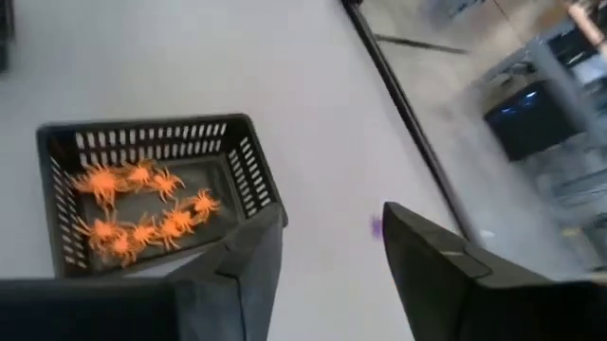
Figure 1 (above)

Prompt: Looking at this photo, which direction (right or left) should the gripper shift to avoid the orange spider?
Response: right

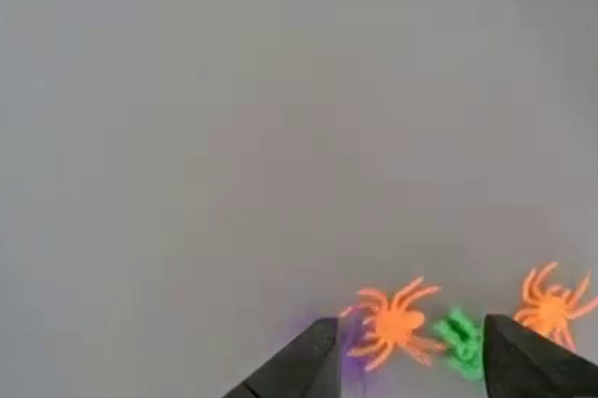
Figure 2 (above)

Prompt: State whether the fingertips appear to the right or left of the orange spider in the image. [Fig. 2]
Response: left

